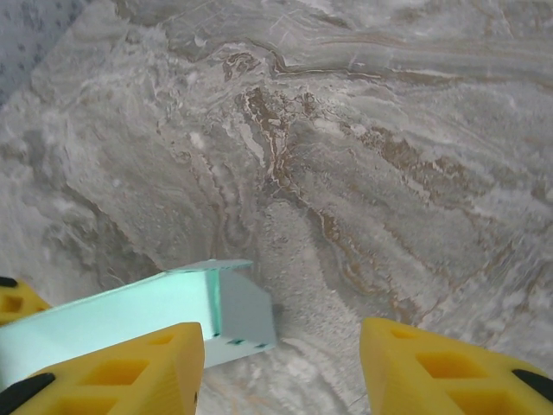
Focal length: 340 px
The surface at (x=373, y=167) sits 31.5 centimetres from the camera.
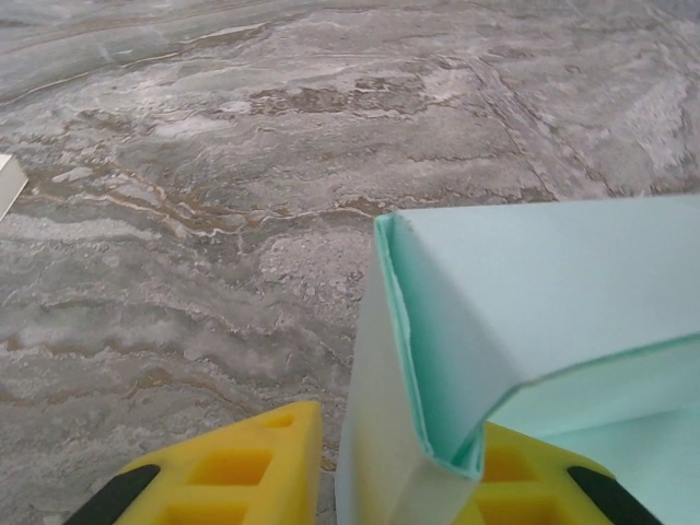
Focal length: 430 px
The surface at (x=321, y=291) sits 17.9 centimetres from the camera.
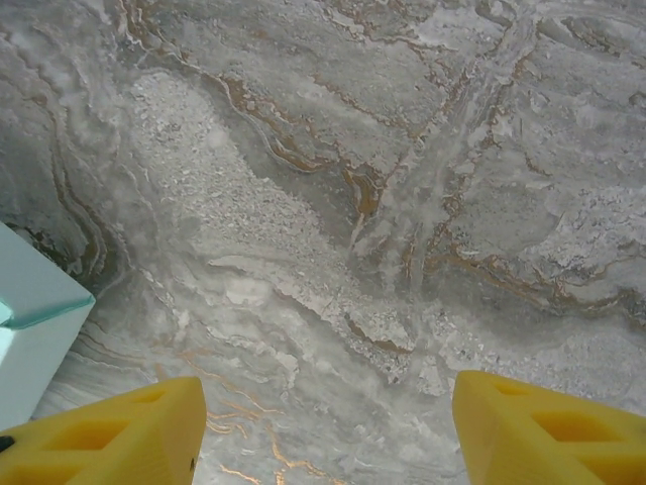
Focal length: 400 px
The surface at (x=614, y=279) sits 21.6 centimetres from the camera.
